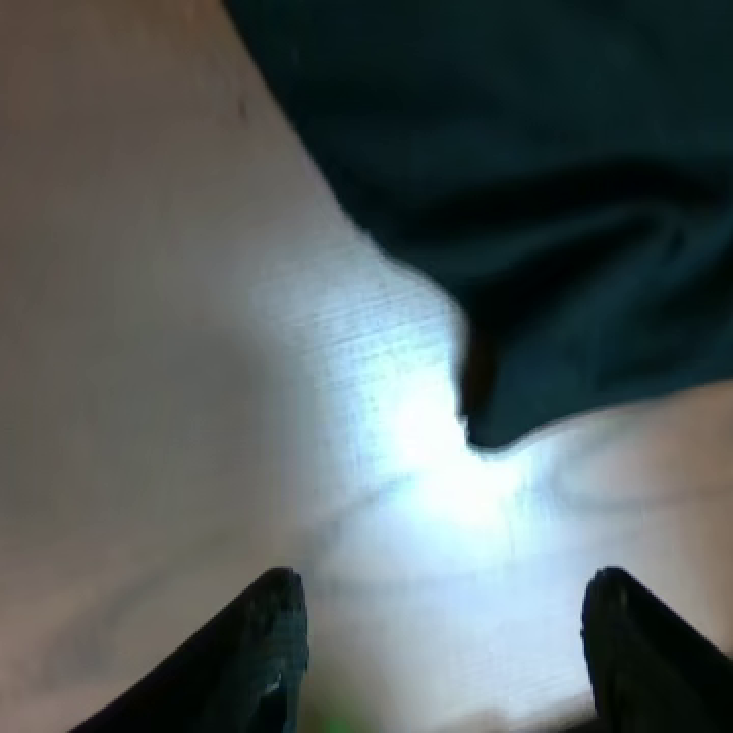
Query: Sighting down the gripper, is the black fabric at pixel <617, 159> within 5 cm of that line?
Result: No.
Query: After going 21 cm forward, am I still short of the black fabric at pixel <617, 159>?
Result: No.
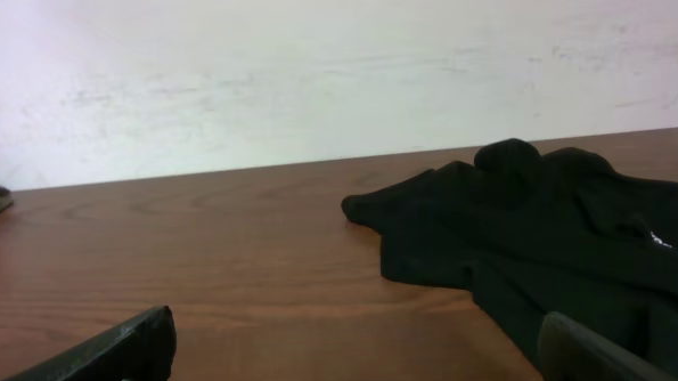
Query: After going 50 cm forward, am I still short of the black fabric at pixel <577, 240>?
Result: No.
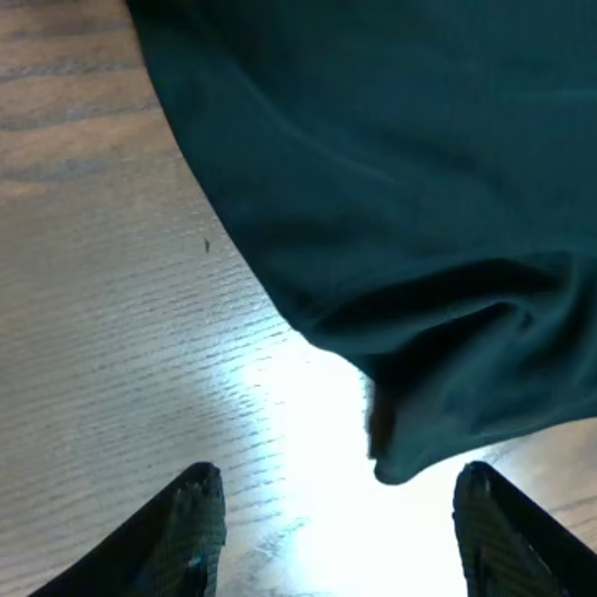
Query: After going 9.8 cm forward, am I still short of the black fabric at pixel <483, 165>?
Result: Yes.
